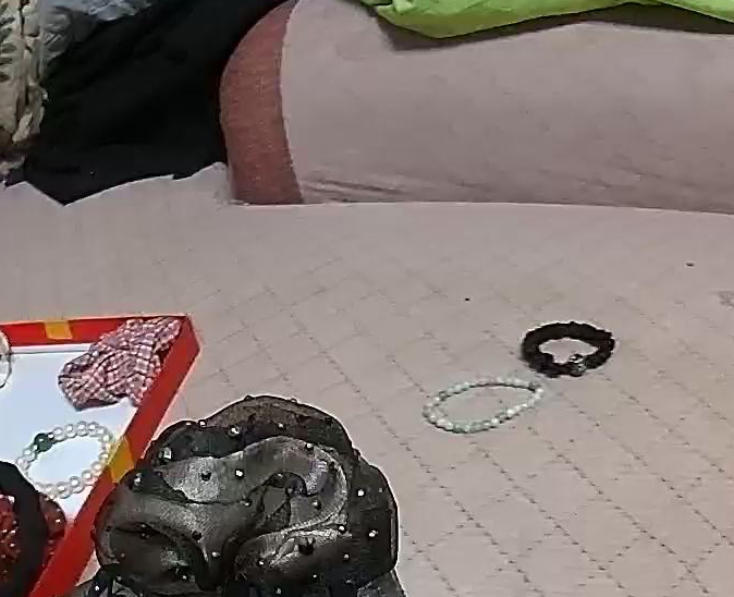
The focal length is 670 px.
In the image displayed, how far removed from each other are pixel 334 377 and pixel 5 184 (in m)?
0.710

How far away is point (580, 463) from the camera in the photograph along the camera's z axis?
0.351m

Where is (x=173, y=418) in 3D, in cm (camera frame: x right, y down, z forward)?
(-12.7, 7.8, 42.2)

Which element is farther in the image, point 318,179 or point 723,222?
point 318,179

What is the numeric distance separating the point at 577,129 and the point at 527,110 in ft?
0.165

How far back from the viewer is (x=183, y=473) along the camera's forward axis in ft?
0.404

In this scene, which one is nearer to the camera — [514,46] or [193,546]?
[193,546]

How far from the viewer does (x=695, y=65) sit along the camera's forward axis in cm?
56.5

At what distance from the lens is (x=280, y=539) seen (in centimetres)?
11.4

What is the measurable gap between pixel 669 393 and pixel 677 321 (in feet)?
0.252

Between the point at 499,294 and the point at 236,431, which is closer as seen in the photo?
the point at 236,431

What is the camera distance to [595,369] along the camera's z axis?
1.358ft

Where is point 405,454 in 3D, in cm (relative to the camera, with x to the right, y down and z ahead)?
(2.3, 8.8, 37.4)

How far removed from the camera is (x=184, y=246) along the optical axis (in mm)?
647

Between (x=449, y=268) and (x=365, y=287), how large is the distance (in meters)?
0.069

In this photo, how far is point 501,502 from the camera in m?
0.336

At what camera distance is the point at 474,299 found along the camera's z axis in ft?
1.611

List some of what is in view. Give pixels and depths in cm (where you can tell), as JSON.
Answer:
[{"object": "small black band", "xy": [569, 345]}, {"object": "small pearl bracelet", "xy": [480, 403]}, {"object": "grey organza flower scrunchie", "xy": [259, 515], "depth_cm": 11.8}, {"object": "pink bolster", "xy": [575, 111], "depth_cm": 60.6}]
